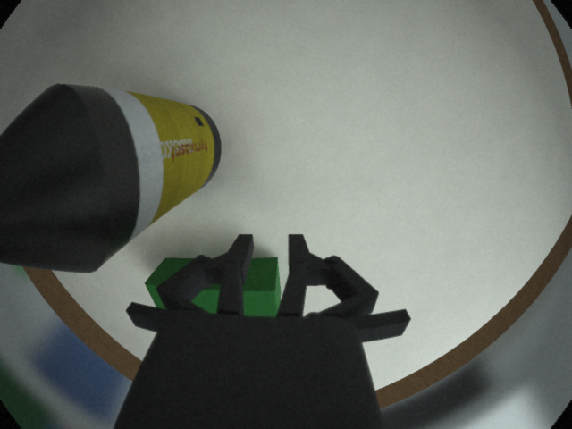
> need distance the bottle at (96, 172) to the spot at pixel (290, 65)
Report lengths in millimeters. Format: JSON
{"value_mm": 132}
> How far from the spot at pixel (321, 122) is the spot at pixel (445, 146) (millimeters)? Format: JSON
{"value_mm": 109}
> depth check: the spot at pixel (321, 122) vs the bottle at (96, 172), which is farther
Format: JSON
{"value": "spot at pixel (321, 122)"}
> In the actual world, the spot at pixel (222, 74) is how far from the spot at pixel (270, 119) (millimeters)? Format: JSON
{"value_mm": 48}
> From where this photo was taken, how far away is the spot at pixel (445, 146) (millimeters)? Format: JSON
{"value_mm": 135}
